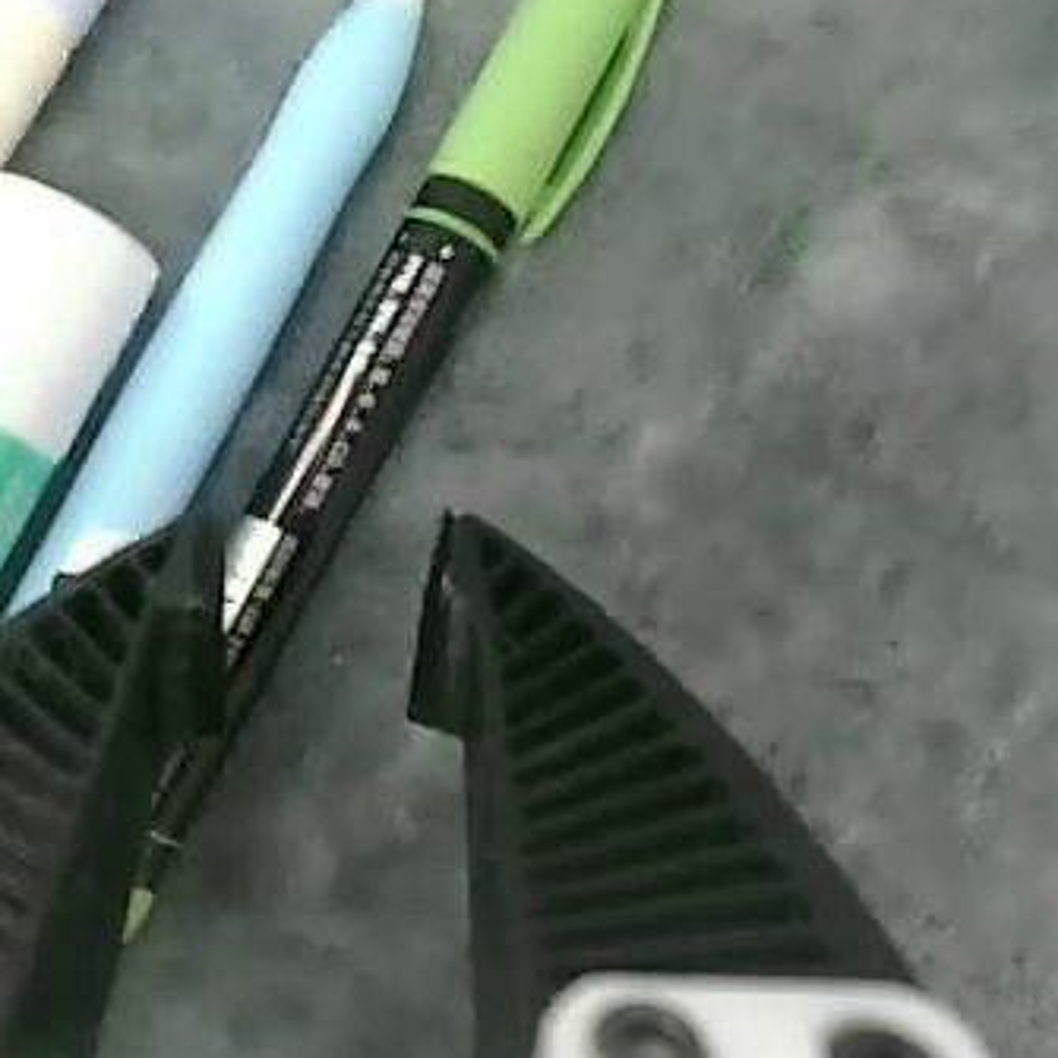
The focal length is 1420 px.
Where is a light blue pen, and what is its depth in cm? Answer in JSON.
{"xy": [238, 292], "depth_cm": 14.1}
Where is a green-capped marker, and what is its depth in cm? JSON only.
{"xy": [513, 102], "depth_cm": 15.0}
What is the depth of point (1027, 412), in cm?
16.3
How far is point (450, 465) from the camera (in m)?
0.150
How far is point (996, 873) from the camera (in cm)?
15.3
